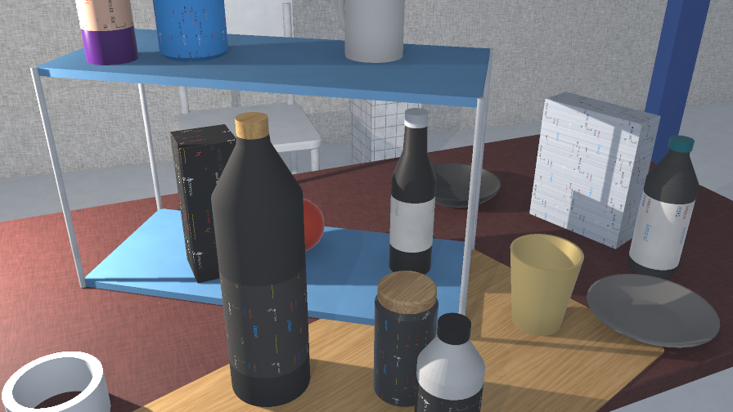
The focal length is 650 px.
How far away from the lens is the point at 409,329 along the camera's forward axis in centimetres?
64.6

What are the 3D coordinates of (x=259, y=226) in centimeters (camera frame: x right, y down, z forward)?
(-9.8, 1.9, 59.9)

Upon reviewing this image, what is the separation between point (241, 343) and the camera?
666 mm

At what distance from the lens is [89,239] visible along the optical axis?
3.338ft

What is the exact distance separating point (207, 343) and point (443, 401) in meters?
0.337

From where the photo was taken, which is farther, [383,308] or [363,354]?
[363,354]

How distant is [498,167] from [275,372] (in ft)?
2.446

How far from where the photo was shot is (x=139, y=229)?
102.4cm

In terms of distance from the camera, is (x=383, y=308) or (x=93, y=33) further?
(x=93, y=33)

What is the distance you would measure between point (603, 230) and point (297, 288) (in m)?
0.564

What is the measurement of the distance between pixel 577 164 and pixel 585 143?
0.038 m

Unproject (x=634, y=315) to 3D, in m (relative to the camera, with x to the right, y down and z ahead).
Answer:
(0.346, 0.142, 0.842)

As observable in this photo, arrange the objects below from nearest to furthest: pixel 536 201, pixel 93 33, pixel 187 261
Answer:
pixel 93 33 < pixel 187 261 < pixel 536 201

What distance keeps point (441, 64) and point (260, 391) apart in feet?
1.409

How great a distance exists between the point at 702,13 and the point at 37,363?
206.0cm

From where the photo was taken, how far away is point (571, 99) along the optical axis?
1012 mm

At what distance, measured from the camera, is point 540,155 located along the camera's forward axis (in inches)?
41.50

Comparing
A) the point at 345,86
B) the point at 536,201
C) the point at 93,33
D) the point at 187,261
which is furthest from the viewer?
the point at 536,201

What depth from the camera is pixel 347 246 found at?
3.221 feet

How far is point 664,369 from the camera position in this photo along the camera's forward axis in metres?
0.760

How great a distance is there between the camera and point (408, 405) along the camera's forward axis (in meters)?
0.692

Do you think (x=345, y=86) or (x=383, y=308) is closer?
(x=383, y=308)

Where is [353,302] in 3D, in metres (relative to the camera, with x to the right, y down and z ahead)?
(-0.017, 0.126, 0.854)
